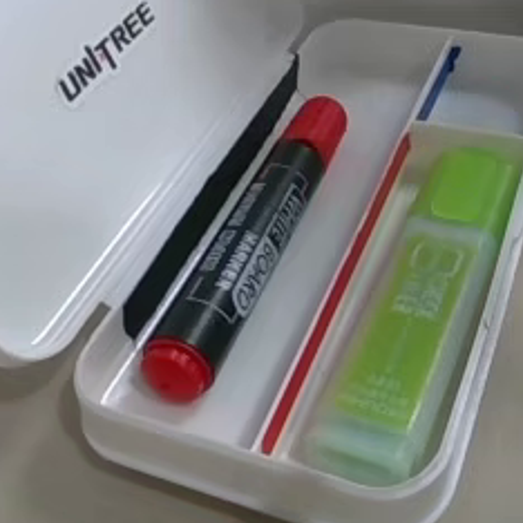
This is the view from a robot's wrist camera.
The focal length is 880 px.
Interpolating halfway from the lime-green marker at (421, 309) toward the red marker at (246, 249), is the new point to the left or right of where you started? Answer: left
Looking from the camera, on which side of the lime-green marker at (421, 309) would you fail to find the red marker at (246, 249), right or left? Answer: right
